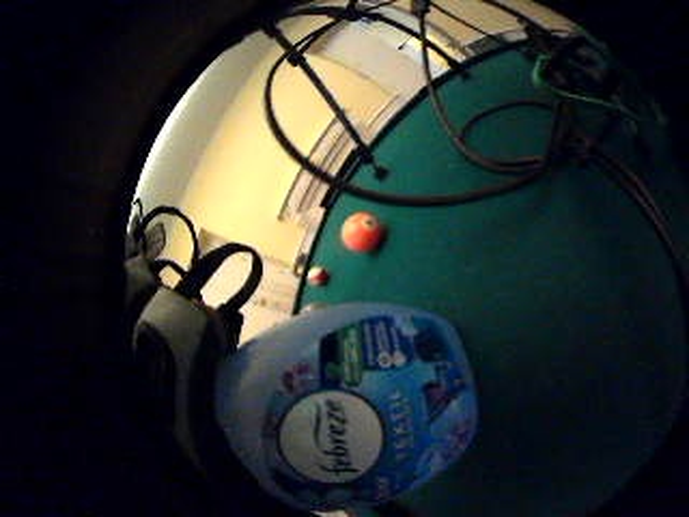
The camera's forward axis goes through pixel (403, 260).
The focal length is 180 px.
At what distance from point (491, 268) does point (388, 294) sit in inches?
4.84

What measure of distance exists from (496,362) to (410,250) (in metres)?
0.139

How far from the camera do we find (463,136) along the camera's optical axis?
17.9 cm

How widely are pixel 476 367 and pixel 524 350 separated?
0.111 feet

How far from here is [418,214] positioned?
20.5cm

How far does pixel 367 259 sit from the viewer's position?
0.917 ft

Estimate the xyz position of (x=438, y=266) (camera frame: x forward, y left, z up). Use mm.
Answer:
(154, -30, -5)

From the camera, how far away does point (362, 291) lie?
0.255m

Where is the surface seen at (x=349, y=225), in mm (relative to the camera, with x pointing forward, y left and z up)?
(231, 74, 48)

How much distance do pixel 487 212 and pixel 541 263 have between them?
0.203ft

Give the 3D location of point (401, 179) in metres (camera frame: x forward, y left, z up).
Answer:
(0.288, 0.004, 0.141)

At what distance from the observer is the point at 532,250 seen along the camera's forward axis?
9.2 cm

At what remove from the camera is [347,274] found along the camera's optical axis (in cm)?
33.1

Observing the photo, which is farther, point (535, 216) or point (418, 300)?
point (418, 300)

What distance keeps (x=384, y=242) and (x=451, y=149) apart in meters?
0.162

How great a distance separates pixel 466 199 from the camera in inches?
3.56

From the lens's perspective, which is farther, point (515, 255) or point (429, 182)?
point (429, 182)

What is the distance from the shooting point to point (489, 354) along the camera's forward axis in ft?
0.302

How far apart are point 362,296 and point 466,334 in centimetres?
17.4

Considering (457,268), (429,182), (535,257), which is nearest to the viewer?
(535,257)

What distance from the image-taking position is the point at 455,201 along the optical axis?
0.300ft

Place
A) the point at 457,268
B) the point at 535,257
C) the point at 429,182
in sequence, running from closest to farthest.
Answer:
the point at 535,257, the point at 457,268, the point at 429,182

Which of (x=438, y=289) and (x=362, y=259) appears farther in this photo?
(x=362, y=259)
